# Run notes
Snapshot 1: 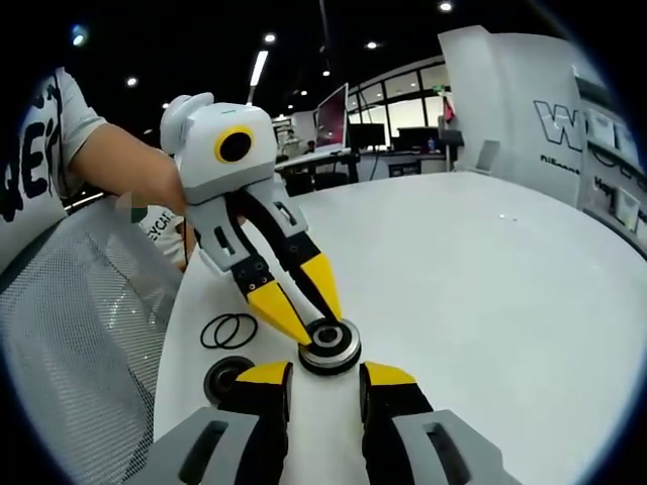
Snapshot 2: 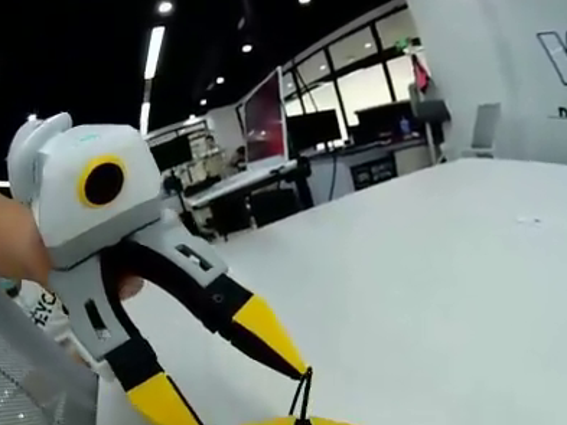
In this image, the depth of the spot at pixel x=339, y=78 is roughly 363.1 cm.
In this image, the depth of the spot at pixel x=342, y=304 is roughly 27.9 cm.
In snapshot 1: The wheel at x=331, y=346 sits 12.6 cm from the camera.
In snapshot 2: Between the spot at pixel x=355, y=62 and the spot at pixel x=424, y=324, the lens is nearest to the spot at pixel x=424, y=324.
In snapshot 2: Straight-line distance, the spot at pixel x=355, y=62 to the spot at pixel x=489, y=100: 199.6 cm.
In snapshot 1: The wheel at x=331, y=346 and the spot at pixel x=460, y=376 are 9.1 cm apart.
